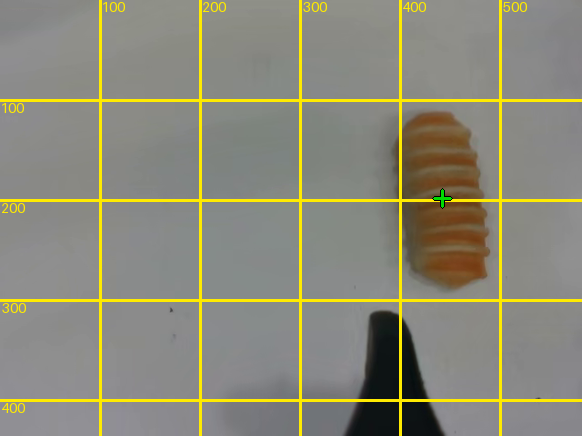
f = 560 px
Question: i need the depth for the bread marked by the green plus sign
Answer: 44.1 cm.

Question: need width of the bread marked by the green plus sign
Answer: 6.7 cm.

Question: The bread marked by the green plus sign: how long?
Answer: 14.9 cm.

